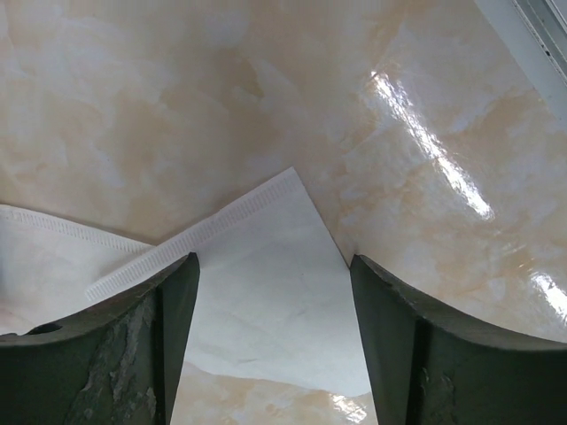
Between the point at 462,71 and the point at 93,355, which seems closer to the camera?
the point at 93,355

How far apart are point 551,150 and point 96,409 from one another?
16.0 centimetres

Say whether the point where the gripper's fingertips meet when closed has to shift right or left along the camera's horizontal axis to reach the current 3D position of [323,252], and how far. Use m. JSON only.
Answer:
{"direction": "right", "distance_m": 0.021}

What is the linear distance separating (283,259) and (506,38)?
0.378 feet

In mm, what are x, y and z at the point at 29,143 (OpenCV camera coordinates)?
(-109, -31, 148)

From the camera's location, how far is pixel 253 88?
130mm

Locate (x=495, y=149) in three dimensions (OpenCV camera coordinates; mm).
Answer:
(79, -25, 128)

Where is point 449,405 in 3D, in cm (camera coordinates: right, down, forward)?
(3.2, 3.7, 6.6)

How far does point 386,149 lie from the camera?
132 mm

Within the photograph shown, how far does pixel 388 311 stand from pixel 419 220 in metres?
0.055

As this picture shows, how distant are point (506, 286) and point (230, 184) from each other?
12.5 centimetres

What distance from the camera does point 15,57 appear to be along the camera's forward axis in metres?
0.135

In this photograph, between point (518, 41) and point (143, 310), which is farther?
point (518, 41)

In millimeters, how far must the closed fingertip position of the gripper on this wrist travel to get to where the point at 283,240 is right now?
10

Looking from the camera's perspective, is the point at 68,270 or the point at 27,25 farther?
the point at 68,270

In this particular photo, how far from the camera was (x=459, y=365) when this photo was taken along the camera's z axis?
0.200 ft

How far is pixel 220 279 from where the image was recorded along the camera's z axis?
15.9 centimetres

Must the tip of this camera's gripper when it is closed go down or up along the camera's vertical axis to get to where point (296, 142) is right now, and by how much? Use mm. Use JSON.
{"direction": "up", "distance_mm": 49}

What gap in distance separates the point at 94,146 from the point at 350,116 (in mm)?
106

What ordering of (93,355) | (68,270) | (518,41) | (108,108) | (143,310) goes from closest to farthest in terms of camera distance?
(93,355)
(143,310)
(518,41)
(108,108)
(68,270)

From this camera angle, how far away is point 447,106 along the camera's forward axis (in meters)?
0.124

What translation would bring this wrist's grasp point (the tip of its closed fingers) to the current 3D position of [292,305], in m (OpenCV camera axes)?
(0.008, 0.022, 0.013)

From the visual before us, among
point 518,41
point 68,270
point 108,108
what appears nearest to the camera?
point 518,41

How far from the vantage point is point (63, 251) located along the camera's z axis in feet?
0.538

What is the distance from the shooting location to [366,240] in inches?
5.78

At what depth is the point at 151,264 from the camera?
15.9cm

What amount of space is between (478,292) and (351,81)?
0.345 ft
